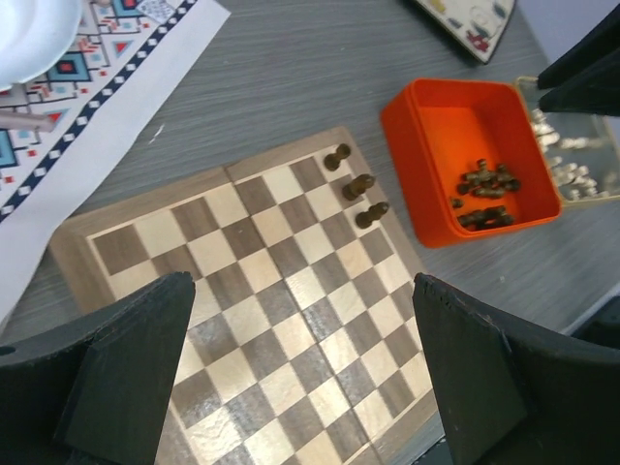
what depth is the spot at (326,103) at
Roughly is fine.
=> About 43 cm
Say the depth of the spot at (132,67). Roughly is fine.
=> About 35 cm
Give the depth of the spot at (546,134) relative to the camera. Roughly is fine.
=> About 56 cm
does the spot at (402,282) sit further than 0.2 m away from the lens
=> Yes
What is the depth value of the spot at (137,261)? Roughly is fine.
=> About 28 cm
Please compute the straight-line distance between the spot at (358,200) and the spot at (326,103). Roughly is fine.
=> About 13 cm
